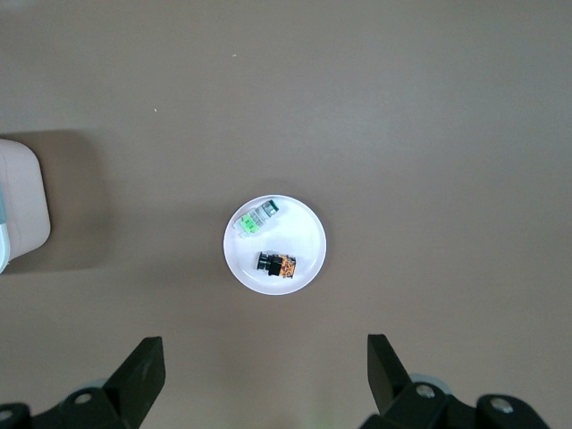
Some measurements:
What's the approach distance from the fingertips to the orange switch located at column 278, row 264? [centimetres] Roughly is fine. Answer: 44cm
